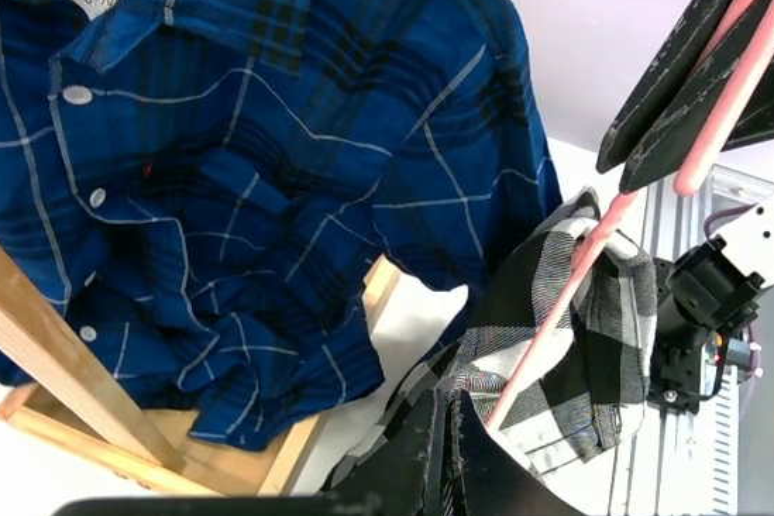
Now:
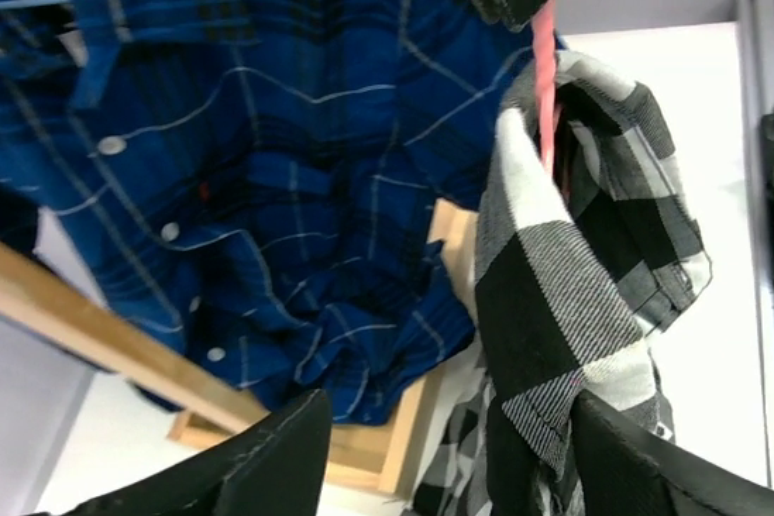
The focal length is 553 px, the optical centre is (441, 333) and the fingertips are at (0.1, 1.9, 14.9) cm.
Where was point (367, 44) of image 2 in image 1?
[386, 109]
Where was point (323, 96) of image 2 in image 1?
[322, 134]
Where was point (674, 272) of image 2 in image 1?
[611, 413]
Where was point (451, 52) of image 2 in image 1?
[459, 153]
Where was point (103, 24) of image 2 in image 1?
[153, 0]
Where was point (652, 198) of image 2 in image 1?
[620, 341]
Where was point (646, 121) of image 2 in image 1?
[639, 280]
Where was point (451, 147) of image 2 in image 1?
[413, 226]
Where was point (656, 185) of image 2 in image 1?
[627, 333]
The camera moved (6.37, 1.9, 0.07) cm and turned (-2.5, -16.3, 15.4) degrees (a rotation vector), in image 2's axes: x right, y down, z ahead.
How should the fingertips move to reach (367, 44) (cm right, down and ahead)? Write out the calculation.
Match in image 1: (386, 109)
Lens distortion: small
Without the rotation = (386, 109) rotated by (2.5, 16.3, -15.4) degrees = (481, 83)
Shift in x = 481 − 367 = 114 px
Pixels from centre = 481 − 441 = 40 px
Depth = (focal length × move right − pixels from centre × move ahead) / shift = (553 × 6.37 − 40 × 0.07) / 114 = (3522.61 − 2.8) / 114 = 3519.81 / 114 = 30.9 cm
Right of the camera ≈ -4.2 cm
Down from the camera ≈ -16.3 cm
From the fingertips = (right, down, depth) − fingertips = (-4.2, -16.3, 30.9) − (0.1, 1.9, 14.9) = (-4.3, -18.2, 16.0) cm
Between the fingers? no
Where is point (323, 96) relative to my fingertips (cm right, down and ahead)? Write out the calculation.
Match in image 1: (322, 134)
Lens distortion: small
Without the rotation = (322, 134) rotated by (2.5, 16.3, -15.4) degrees = (428, 131)
Shift in x = 428 − 323 = 105 px
Pixels from centre = 428 − 441 = -13 px
Depth = (focal length × move right − pixels from centre × move ahead) / shift = (553 × 6.37 − (-13) × 0.07) / 105 = (3522.61 − (-0.91)) / 105 = 3523.52 / 105 = 33.6 cm
Right of the camera ≈ -7.2 cm
Down from the camera ≈ -14.5 cm
From the fingertips = (right, down, depth) − fingertips = (-7.2, -14.5, 33.6) − (0.1, 1.9, 14.9) = (-7.3, -16.4, 18.7) cm
Between the fingers? no
